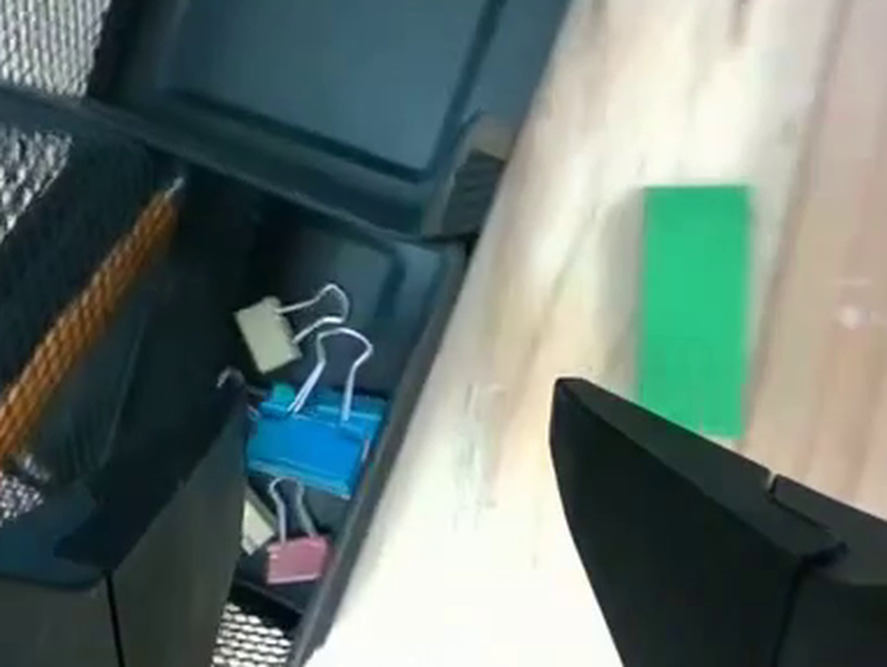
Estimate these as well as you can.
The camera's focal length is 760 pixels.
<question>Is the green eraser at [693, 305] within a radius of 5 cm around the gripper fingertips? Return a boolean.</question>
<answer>False</answer>
